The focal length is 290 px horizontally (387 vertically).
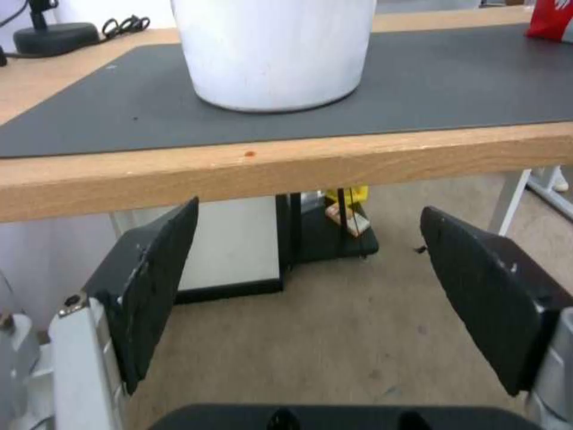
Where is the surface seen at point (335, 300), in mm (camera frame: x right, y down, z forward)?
(190, 235, 1113)

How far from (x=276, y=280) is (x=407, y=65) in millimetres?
872

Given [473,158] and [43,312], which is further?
[43,312]

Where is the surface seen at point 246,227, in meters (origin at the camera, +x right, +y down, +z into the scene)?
(-0.140, 0.027, 1.057)

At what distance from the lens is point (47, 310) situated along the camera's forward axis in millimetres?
1045

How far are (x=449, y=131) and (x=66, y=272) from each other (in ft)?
3.901

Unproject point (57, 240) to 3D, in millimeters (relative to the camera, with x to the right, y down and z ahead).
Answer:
(-750, 57, 951)

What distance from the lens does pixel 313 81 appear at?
0.257 metres

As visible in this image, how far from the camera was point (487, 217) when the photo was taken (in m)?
1.459

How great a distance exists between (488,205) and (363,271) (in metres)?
0.840

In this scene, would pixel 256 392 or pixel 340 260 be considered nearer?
pixel 256 392

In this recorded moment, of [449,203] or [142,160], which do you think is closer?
[142,160]

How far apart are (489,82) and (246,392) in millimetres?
846

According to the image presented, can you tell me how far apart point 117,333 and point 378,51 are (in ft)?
1.502

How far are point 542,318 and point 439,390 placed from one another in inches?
37.67

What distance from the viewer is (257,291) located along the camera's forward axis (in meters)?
1.155

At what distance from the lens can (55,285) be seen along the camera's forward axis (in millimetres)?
1014

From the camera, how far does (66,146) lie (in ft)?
0.793

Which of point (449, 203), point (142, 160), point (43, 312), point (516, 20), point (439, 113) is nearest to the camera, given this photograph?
point (142, 160)

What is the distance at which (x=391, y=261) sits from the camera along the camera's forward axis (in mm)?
1248

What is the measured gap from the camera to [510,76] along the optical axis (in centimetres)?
32.5

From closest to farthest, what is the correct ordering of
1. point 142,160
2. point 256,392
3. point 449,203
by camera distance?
1. point 142,160
2. point 256,392
3. point 449,203

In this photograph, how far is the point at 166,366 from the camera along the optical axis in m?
0.974
